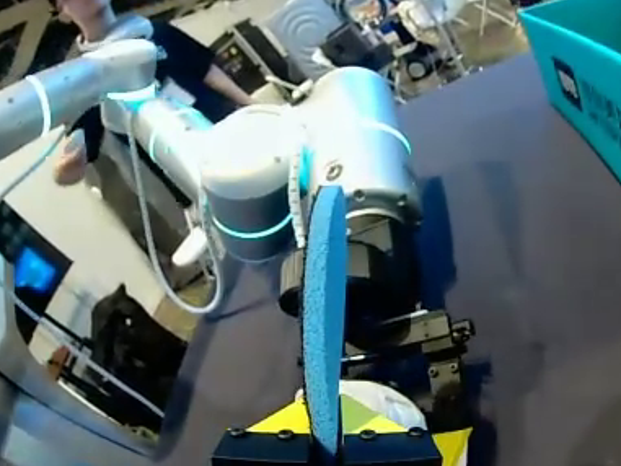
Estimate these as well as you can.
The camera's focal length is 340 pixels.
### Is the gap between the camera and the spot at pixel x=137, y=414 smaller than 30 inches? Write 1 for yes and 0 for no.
0

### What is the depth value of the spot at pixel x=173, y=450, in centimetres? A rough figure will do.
37 centimetres.

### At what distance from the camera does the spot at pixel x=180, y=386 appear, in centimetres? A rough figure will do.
46 centimetres, roughly.

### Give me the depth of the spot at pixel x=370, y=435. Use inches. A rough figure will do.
Looks like 3 inches.

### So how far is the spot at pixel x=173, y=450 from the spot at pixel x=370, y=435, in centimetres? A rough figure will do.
About 43 centimetres apart.

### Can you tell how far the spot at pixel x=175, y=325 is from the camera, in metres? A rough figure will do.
Around 2.50 metres.

